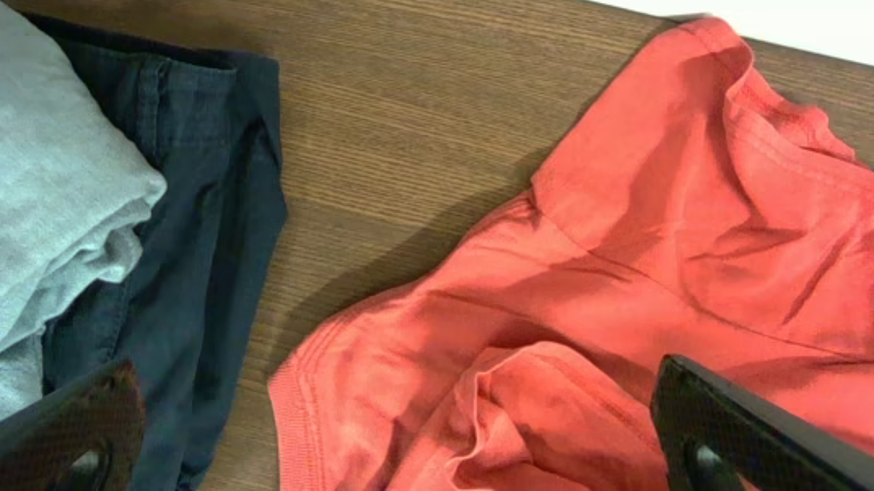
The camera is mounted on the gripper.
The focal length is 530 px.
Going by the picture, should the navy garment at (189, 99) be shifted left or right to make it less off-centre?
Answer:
right
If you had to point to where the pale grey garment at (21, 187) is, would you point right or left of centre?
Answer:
left
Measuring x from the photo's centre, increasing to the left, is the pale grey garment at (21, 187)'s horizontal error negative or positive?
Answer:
positive
